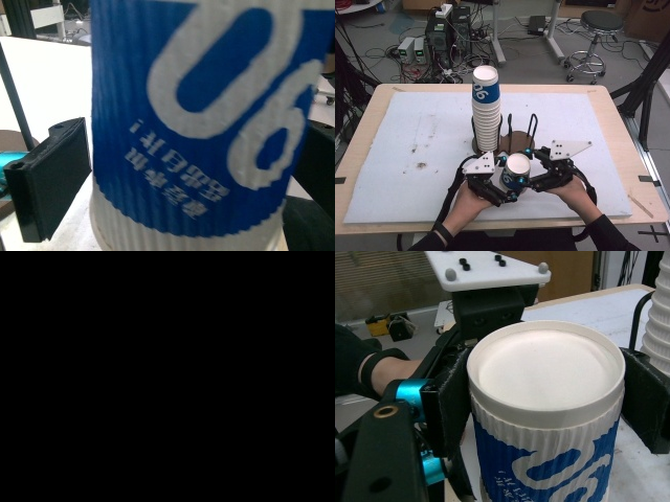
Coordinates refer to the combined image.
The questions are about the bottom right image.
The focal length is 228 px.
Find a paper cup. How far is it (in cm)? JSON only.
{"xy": [547, 365], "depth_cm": 9.4}
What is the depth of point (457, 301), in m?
0.133
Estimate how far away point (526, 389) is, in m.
0.083
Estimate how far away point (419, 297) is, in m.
2.327
